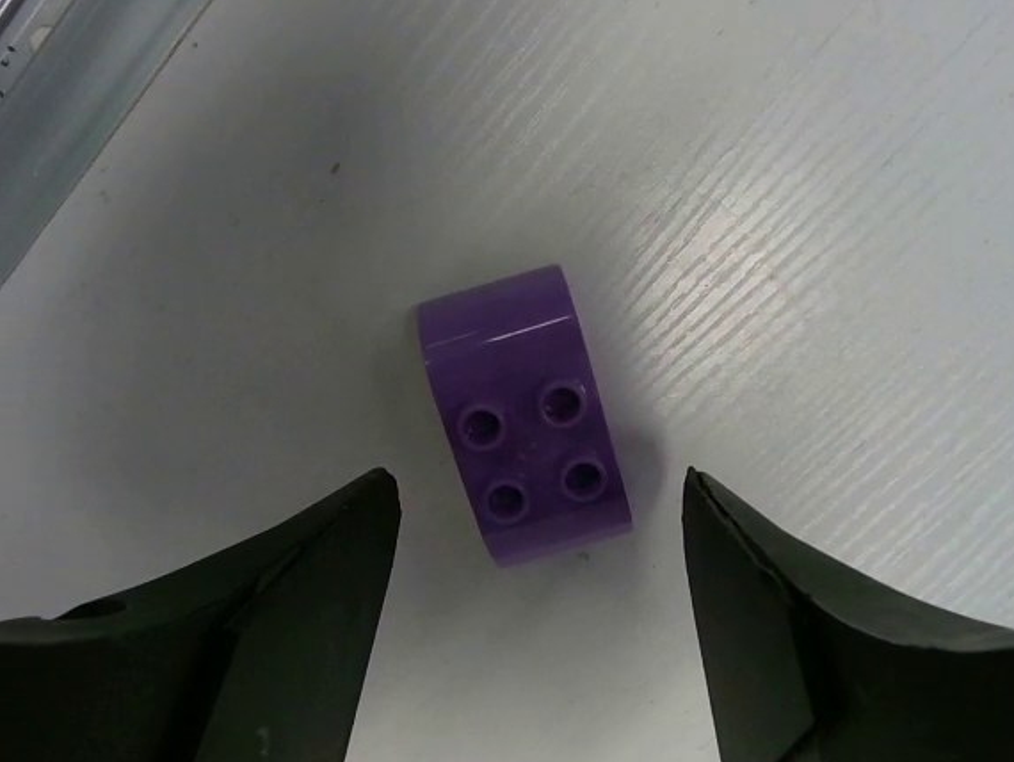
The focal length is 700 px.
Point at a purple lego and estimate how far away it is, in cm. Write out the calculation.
Pixel: (502, 342)
Endpoints: (485, 284), (560, 548)
Size in pixels = √((560 − 485)² + (548 − 284)²) = 274 px
Real size ≈ 5.7 cm
Distance = focal length × real size ÷ size in pixels = 700 × 5.7 ÷ 274 = 14.6 cm
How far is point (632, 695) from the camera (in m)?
0.181
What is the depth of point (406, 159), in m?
0.141
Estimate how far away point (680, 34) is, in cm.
13.9
